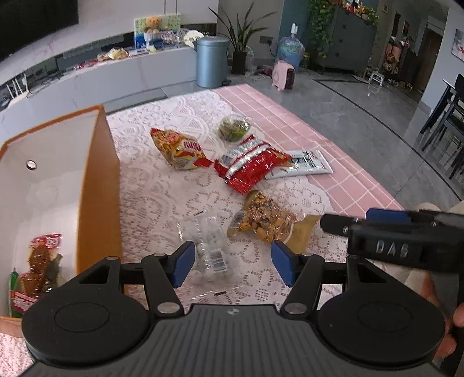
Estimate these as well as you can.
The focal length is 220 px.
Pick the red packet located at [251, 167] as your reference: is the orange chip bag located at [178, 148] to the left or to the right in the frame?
left
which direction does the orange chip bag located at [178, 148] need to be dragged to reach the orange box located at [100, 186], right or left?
left
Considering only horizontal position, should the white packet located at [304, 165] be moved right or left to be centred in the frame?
left
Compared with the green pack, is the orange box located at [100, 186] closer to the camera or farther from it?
closer
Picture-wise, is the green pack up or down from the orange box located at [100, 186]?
up
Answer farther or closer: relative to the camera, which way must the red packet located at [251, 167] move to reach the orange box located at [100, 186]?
closer
